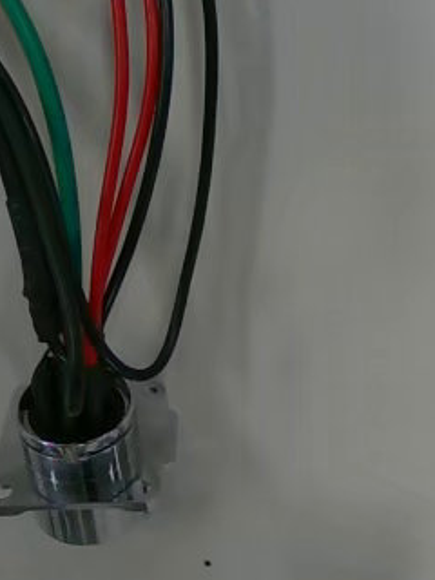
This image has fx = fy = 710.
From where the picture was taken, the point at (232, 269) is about 15 cm away.
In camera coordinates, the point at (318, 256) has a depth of 14 cm.
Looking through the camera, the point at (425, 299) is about 14 cm away.
